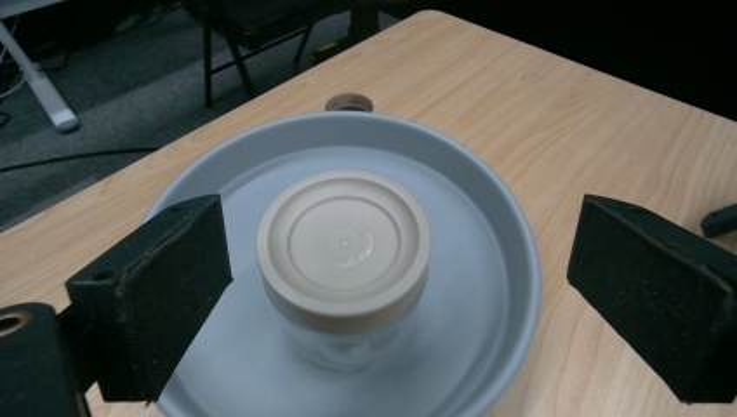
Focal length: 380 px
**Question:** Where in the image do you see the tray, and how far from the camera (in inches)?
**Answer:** (504, 261), 9.9 inches

